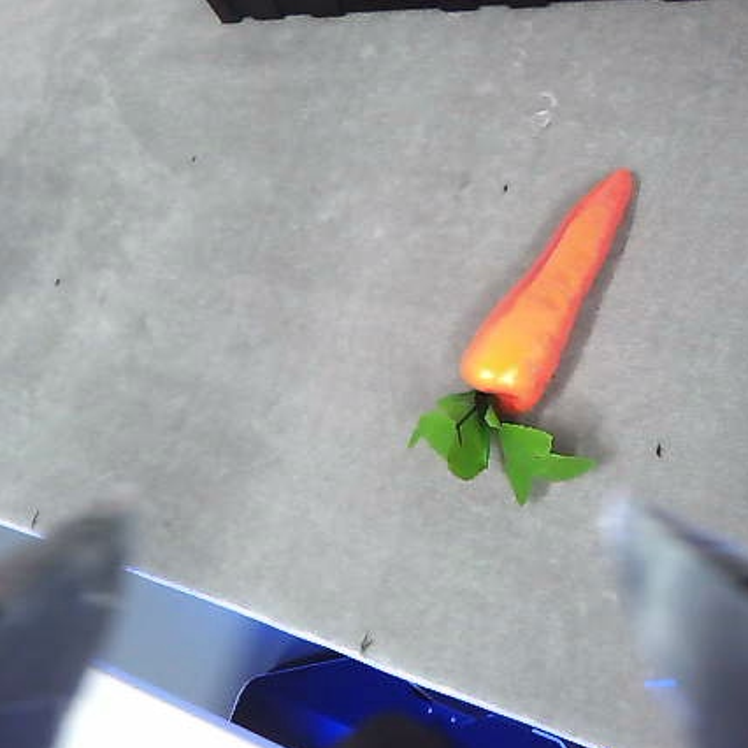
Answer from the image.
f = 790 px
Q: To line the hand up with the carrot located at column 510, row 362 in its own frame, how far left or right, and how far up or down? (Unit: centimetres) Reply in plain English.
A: In the gripper frame, pointing the fingers straight at the carrot located at column 510, row 362 calls for a shift of 6.2 cm right and 6.0 cm down.
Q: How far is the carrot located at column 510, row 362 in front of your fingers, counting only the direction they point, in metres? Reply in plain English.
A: The carrot located at column 510, row 362 lies ahead of the gripper tips, along the gripper axis, by 0.224 m.
